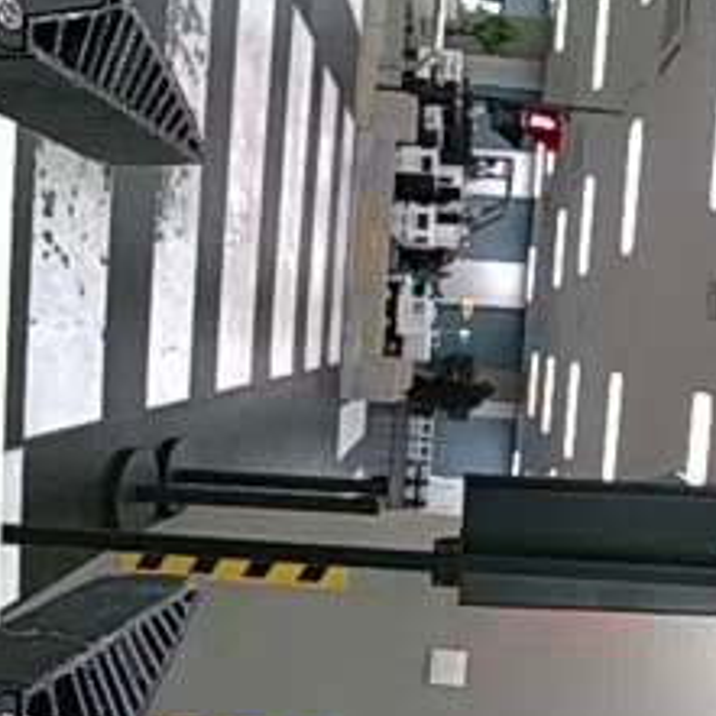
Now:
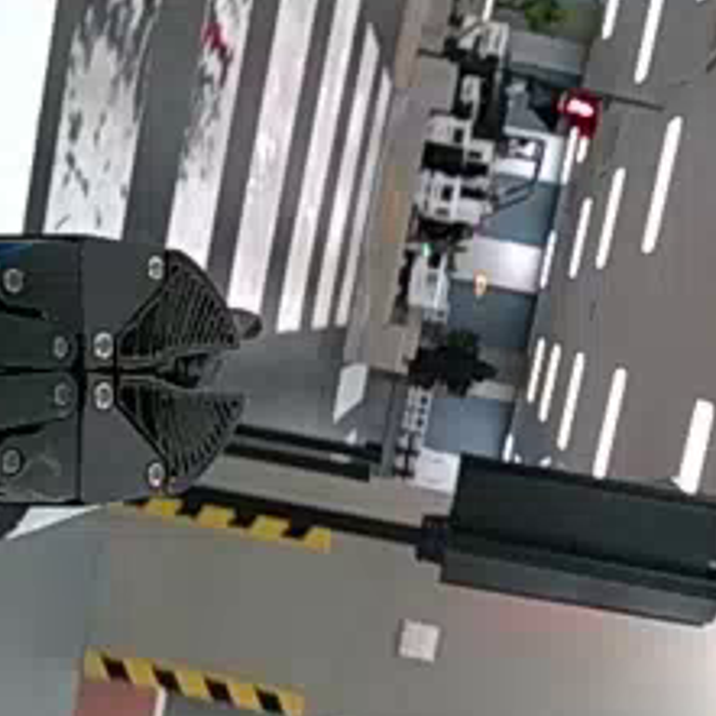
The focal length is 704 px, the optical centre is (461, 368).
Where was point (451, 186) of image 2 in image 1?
[427, 213]
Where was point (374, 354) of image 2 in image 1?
[370, 389]
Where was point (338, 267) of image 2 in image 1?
[324, 307]
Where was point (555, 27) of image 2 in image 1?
[508, 47]
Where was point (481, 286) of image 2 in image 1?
[468, 308]
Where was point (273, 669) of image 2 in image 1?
[306, 714]
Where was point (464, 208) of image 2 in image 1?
[442, 234]
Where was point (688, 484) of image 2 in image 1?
[696, 478]
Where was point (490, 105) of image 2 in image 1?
[454, 130]
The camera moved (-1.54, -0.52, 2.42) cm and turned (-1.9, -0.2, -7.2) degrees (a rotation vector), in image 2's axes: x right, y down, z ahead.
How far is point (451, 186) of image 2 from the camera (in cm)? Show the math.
In image 1: (427, 213)
Lens distortion: small
Without the rotation = (427, 213) rotated by (1.9, 0.2, 7.2) degrees = (451, 185)
Parallax in y = 185 - 186 = -1 px, too small to triangulate
Estimated depth ≈ 882.6 cm
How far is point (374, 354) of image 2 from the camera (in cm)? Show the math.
In image 1: (370, 389)
Lens distortion: small
Without the rotation = (370, 389) rotated by (1.9, 0.2, 7.2) degrees = (372, 354)
Parallax in x = 372 - 374 = -2 px, too small to triangulate
Estimated depth ≈ 661.1 cm
